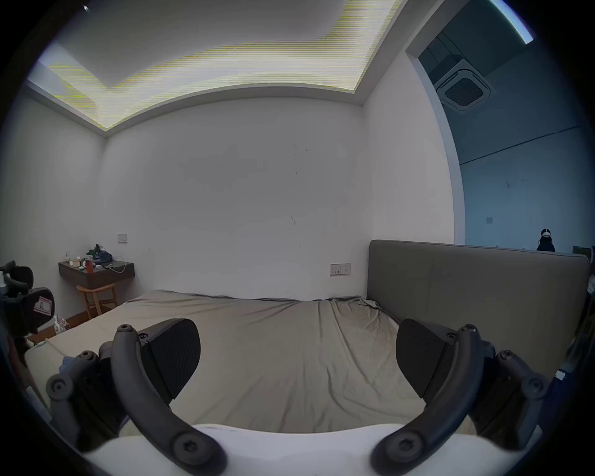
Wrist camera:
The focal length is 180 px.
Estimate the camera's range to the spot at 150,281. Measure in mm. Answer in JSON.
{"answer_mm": 1278}
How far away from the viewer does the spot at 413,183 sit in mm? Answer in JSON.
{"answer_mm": 880}
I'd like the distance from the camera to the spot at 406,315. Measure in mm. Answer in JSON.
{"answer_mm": 829}
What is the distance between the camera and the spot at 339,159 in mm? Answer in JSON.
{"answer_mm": 1389}
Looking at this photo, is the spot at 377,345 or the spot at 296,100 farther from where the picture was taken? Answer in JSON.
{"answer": "spot at 296,100"}
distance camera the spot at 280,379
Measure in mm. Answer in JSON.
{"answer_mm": 523}
